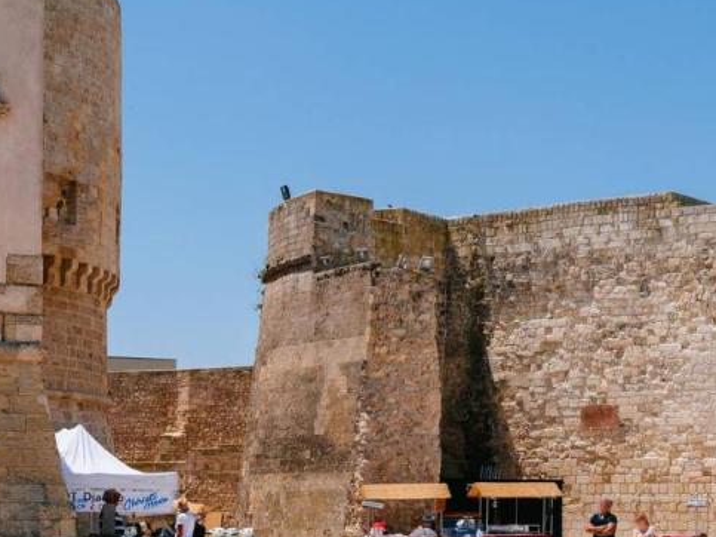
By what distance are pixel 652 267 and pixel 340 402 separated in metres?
6.93

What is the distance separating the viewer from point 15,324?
16.5m

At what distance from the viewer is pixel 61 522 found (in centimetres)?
1640

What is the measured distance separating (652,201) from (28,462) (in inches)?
751

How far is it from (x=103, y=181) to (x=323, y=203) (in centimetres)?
963

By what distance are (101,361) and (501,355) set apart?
1034 centimetres

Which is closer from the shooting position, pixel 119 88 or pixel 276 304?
pixel 119 88

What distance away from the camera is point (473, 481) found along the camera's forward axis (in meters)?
35.5

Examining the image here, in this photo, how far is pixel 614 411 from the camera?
32.8 meters

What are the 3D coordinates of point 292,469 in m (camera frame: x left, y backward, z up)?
(1.37, -34.35, -4.22)

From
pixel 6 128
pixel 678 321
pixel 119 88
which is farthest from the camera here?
pixel 678 321

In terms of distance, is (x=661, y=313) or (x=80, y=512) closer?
(x=80, y=512)

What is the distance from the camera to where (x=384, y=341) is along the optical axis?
1305 inches

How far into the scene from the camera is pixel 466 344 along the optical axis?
35.5 m

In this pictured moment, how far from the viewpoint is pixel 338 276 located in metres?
34.3

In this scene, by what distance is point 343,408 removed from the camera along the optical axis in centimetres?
3337

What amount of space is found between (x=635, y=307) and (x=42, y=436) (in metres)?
18.4

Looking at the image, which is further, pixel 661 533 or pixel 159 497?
pixel 661 533

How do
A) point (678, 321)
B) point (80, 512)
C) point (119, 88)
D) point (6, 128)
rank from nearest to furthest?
point (6, 128)
point (80, 512)
point (119, 88)
point (678, 321)

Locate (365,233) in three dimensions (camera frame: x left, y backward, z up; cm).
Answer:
(-17, -3606, 78)

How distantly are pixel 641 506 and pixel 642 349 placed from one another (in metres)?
3.10

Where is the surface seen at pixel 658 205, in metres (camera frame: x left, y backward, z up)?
(-6.07, -32.66, 1.27)

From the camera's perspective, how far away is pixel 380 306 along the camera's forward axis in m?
33.2
